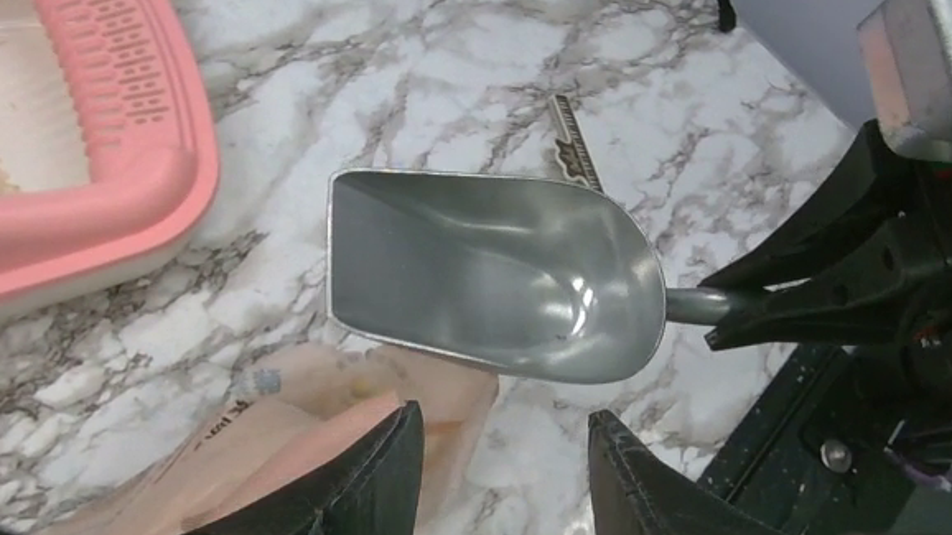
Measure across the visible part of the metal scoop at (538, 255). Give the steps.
Actual size ~ 8.0 cm
Endpoints: (521, 376), (549, 179)
Size in pixels = sqrt((549 - 521)**2 + (376 - 179)**2) = 199 px
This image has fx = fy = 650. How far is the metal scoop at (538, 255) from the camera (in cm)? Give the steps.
Depth = focal length * actual size / size in pixels = 650 * 8.0 / 199 = 26.1 cm
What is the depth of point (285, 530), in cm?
7.8
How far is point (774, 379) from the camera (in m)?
0.58
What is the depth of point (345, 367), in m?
0.30
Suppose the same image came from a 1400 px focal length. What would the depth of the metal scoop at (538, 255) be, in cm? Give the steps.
Depth = focal length * actual size / size in pixels = 1400 * 8.0 / 199 = 56.3 cm
